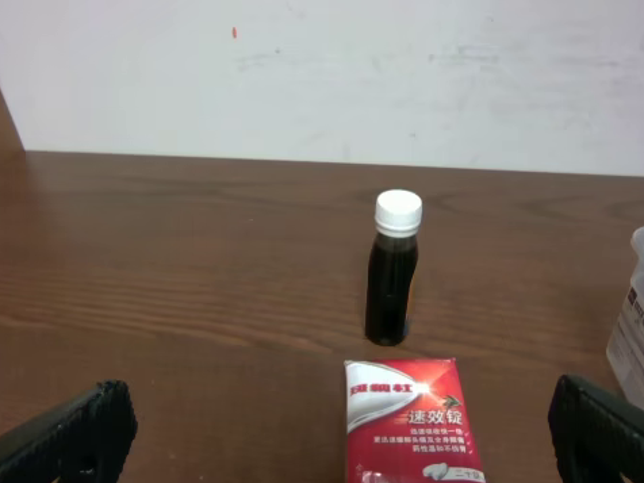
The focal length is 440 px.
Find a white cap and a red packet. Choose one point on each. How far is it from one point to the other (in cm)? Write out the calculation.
White cap: pixel (399, 203), depth ≈ 28.0 cm
Red packet: pixel (411, 444), depth ≈ 22.4 cm
Difference in the image plane ≈ 12.9 cm
Depth difference = 28.0 - 22.4 = 5.6 cm
Distance = √(difference in the image plane² + depth difference²) = √(12.9² + 5.6²) = 14.1 cm
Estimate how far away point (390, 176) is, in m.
0.58
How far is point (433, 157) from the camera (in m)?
0.59
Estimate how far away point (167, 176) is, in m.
0.59
